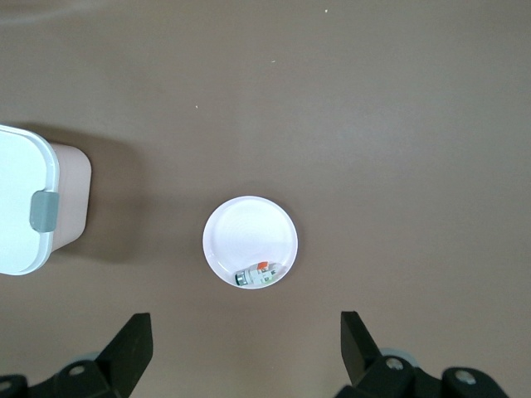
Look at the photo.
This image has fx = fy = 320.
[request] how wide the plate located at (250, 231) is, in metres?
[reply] 0.182
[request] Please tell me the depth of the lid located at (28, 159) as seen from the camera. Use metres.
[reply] 0.490
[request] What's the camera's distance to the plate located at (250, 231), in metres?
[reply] 0.628
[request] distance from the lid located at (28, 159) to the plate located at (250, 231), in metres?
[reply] 0.382
